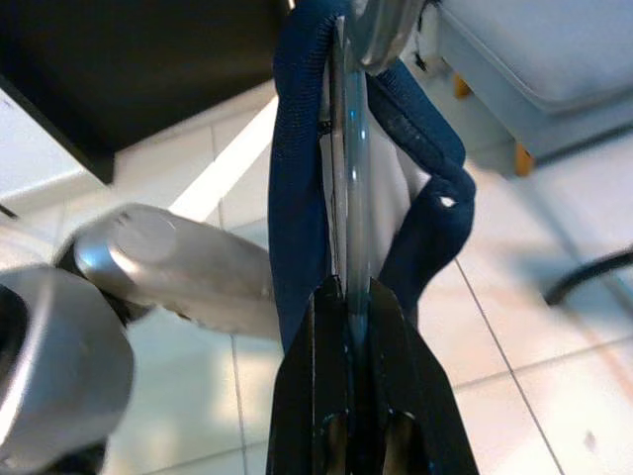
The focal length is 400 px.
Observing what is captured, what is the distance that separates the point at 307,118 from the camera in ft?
0.38

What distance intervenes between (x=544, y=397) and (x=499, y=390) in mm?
78

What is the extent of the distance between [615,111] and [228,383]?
0.98 meters

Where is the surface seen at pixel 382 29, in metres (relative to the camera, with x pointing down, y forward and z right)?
(-0.034, 0.065, 0.011)

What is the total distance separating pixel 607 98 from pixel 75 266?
88.6 centimetres

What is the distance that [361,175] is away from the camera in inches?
3.47

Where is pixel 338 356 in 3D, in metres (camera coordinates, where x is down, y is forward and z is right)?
(0.022, 0.072, 0.004)

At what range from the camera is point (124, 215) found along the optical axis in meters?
0.28

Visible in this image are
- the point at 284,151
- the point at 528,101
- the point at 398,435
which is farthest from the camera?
the point at 528,101

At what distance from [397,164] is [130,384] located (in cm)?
19.4

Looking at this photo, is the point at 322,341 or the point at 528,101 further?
the point at 528,101

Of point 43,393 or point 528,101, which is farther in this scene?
point 528,101

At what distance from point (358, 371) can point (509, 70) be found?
2.932 ft

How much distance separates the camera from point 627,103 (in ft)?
2.49

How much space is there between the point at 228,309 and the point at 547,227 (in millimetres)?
875

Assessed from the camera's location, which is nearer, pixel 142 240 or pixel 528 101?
pixel 142 240

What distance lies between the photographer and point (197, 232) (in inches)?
12.00

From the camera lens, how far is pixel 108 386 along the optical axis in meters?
0.21

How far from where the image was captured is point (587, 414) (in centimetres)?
72.6

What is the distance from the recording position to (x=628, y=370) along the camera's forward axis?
748 millimetres

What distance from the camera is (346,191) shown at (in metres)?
0.09

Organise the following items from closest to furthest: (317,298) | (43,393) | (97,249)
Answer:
1. (317,298)
2. (43,393)
3. (97,249)

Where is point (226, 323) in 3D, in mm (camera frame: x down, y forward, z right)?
(74, 335, -75)
